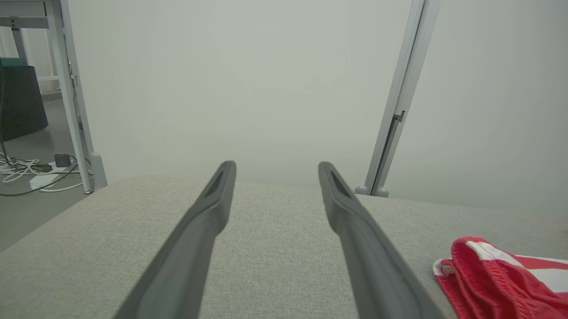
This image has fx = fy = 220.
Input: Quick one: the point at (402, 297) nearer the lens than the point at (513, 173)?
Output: yes
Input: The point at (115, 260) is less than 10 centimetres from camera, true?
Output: no
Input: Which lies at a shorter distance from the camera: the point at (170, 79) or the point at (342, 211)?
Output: the point at (342, 211)
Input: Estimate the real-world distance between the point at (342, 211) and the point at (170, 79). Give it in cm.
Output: 75.5 centimetres
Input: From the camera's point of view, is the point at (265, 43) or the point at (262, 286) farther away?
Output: the point at (265, 43)
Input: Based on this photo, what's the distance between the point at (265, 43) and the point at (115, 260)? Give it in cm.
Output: 58.9 centimetres
